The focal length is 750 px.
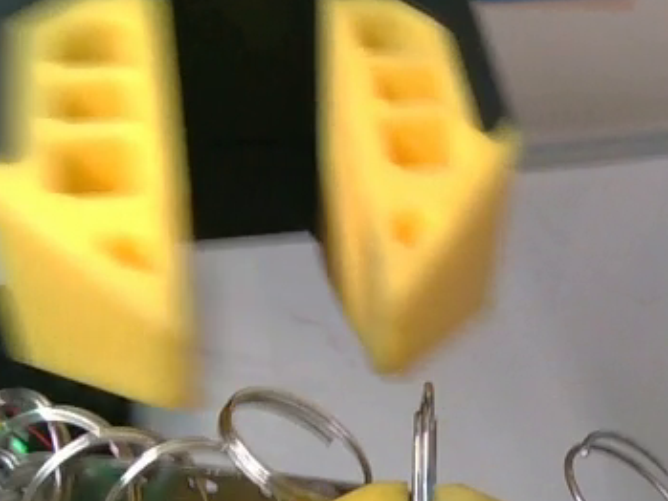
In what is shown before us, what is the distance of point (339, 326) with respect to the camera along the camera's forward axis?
1.981 ft

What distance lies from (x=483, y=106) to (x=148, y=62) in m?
0.049

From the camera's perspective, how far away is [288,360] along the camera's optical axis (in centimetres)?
58.3

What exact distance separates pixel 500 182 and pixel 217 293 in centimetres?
54.3

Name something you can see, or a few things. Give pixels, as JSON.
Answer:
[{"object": "thin metal ring", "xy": [423, 446]}]

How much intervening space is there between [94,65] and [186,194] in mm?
45

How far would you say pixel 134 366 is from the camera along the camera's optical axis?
94 millimetres

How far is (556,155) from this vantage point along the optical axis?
768 millimetres

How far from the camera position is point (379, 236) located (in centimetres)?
9.8

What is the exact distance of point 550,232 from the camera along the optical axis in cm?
67.0

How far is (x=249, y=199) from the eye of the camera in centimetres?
16.5

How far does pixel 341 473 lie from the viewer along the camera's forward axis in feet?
1.685

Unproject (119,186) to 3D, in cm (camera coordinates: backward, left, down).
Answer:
(-10.6, 2.9, -0.9)

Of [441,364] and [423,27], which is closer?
[423,27]

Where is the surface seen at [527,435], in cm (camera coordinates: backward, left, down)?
(-52.6, -13.8, 13.2)

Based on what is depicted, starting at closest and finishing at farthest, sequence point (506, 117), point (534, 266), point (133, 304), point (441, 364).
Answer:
point (133, 304) < point (506, 117) < point (441, 364) < point (534, 266)

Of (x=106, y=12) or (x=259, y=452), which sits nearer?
(x=106, y=12)

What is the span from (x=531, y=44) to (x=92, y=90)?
27.98 inches
